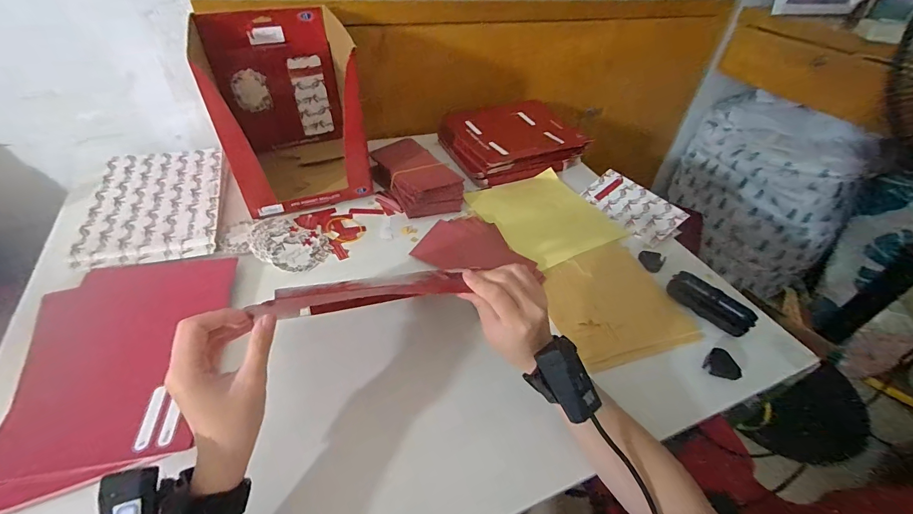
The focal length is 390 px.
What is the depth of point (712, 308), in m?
0.539
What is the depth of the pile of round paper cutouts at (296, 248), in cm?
58.6
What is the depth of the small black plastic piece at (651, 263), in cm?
63.2
